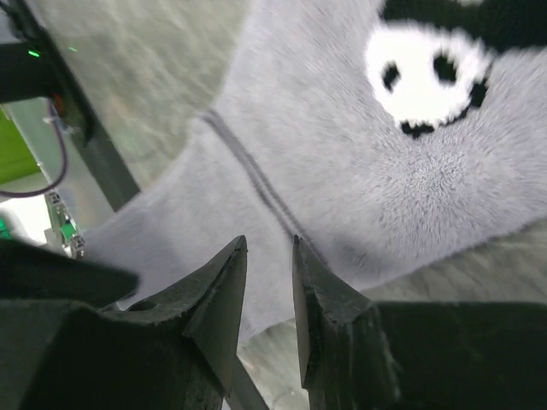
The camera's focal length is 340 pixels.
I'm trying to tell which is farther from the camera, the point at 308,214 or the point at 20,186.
point at 20,186
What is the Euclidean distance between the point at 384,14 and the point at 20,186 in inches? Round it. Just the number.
48
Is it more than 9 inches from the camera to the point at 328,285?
No.
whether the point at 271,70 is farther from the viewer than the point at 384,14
Yes.
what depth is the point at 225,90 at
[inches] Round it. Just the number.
7
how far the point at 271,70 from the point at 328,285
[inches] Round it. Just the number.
4
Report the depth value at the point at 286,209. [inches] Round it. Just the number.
7
